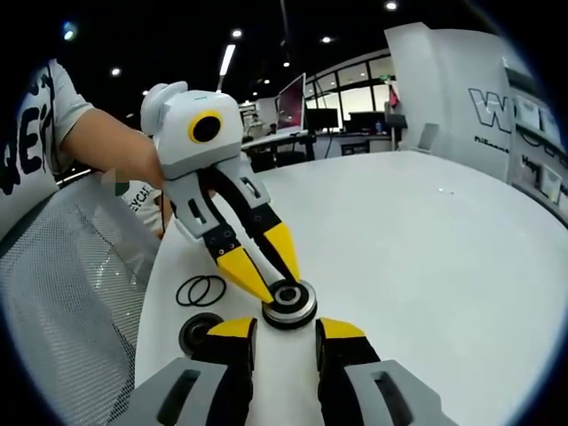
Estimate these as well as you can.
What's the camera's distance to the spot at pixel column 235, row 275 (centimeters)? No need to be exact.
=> 12
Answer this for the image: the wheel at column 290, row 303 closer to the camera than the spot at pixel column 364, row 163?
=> Yes.
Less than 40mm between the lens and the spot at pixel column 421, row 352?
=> No.
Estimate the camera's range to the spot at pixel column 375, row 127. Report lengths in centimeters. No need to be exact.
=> 194
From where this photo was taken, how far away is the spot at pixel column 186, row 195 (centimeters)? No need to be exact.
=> 13
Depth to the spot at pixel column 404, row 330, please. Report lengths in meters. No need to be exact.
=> 0.10
